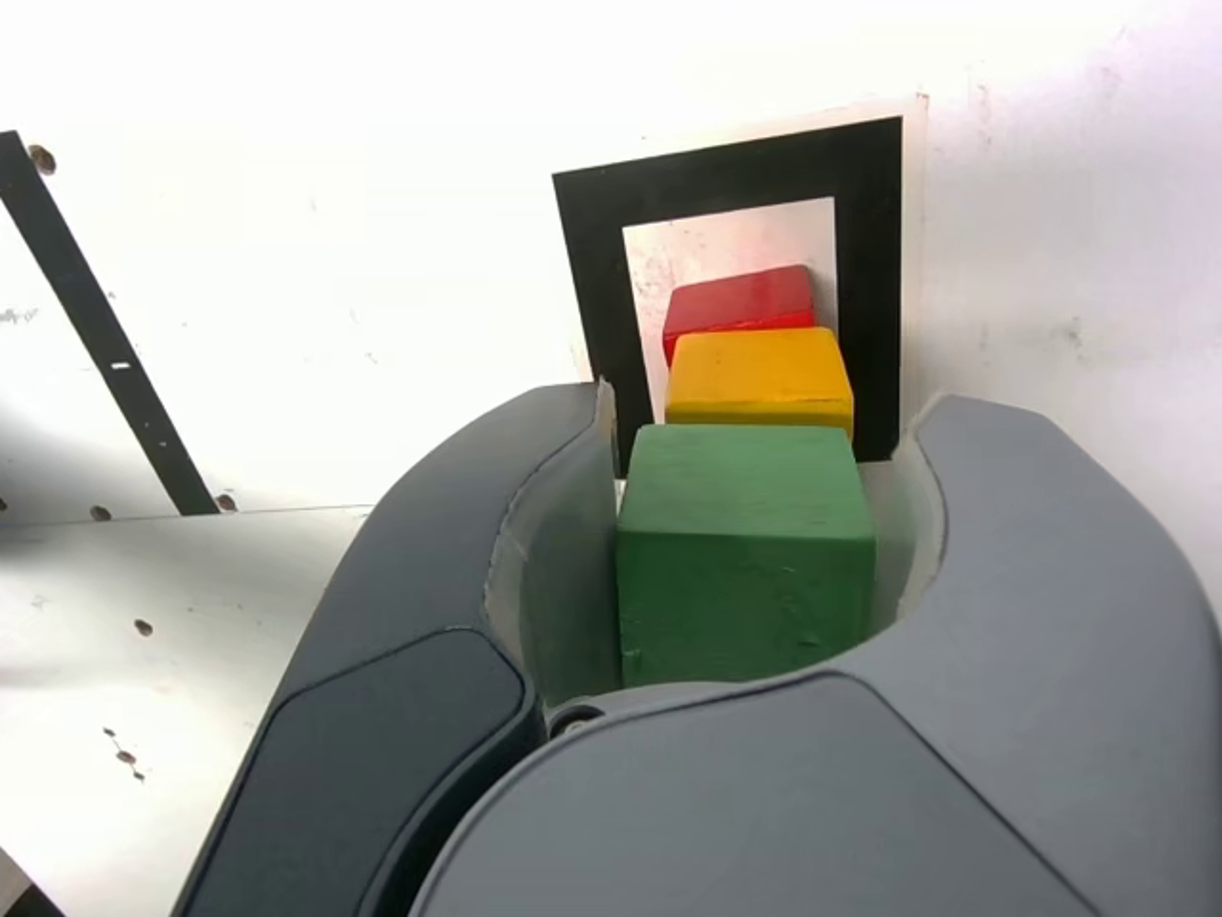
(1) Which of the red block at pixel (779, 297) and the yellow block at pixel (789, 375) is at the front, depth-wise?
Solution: the yellow block
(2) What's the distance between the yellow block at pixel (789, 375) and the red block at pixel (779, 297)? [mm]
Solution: 46 mm
